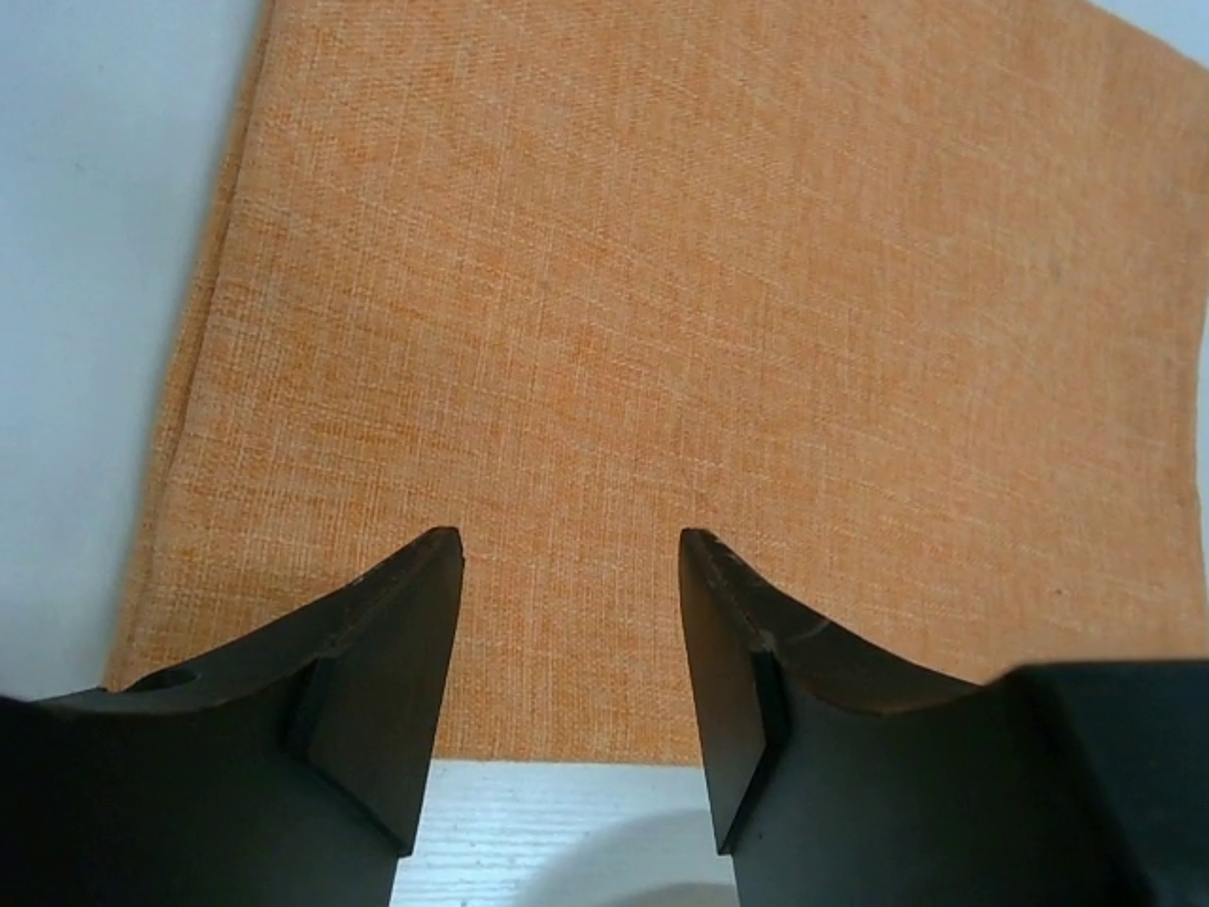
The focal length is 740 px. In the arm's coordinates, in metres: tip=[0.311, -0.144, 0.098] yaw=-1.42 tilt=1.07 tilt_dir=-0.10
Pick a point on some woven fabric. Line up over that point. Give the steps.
Woven fabric: at (824, 282)
Where the gripper would land: (479, 550)
Offset right in the image ≈ 0.136 m
Offset up in the image ≈ 0.105 m
Image right, in the arm's axes = (cos(yaw), sin(yaw)) = (cos(-1.42), sin(-1.42)) = (0.150, -0.989)
Image up, in the arm's axes = (-sin(yaw), cos(yaw)) = (0.989, 0.150)
Move = offset right × image right + offset up × image up = 0.136 × (0.150, -0.989) + 0.105 × (0.989, 0.150) = (0.124, -0.119) m
Target = tip + move = (0.311, -0.144) + (0.124, -0.119) = (0.435, -0.263) m
Length of the move = √(0.124² + (-0.119)²) = 0.172 m
Lined up to begin with (within 0.02 m)? 0.172 ≥ 0.02, so no
